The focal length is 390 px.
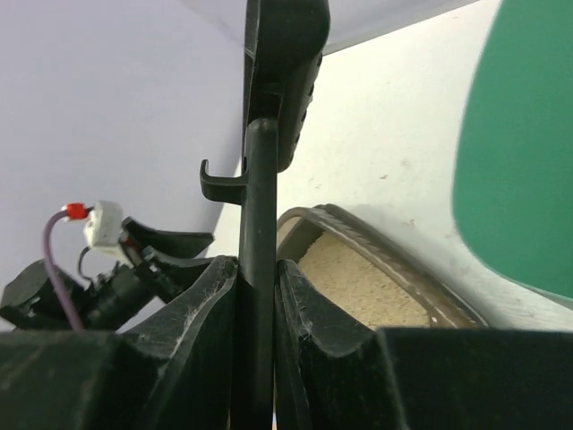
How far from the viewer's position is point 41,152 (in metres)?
0.729

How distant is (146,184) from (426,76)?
60.6 centimetres

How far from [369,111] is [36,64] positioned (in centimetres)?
63.1

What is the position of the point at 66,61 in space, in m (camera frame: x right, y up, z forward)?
(-0.437, 0.306, 0.740)

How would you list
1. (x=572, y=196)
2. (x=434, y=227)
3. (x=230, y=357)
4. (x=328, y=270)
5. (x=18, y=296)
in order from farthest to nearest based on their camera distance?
(x=328, y=270), (x=434, y=227), (x=18, y=296), (x=572, y=196), (x=230, y=357)

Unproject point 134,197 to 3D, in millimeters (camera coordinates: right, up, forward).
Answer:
(-339, 39, 847)

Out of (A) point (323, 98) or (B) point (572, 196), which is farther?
(A) point (323, 98)

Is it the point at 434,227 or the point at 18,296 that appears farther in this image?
the point at 434,227

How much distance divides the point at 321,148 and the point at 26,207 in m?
0.582

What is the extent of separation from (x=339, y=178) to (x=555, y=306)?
36.0cm

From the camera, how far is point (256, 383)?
0.343 ft

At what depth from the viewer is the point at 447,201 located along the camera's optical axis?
50.5cm

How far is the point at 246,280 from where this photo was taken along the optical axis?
0.397 feet

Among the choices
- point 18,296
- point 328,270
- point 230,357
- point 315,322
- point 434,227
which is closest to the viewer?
point 315,322

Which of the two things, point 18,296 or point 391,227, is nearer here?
point 18,296

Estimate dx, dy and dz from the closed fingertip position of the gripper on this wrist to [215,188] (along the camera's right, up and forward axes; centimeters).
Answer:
(-1.6, 2.8, 0.3)

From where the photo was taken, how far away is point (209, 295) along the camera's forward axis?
9.8cm

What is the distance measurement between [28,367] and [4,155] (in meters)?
0.844

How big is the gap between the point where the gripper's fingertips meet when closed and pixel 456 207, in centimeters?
11.9

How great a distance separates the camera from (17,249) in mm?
719

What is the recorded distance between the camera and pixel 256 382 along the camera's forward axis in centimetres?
10.4

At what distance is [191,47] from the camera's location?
35.17 inches

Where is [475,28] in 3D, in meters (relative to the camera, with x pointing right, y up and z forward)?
(0.271, 0.267, 0.568)

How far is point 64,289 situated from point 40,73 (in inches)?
21.34

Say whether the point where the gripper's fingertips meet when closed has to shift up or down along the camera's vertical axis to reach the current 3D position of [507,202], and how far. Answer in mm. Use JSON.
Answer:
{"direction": "up", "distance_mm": 26}

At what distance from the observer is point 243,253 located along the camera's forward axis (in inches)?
5.00

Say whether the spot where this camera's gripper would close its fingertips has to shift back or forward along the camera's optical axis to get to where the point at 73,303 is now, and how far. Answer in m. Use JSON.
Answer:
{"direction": "forward", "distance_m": 0.246}
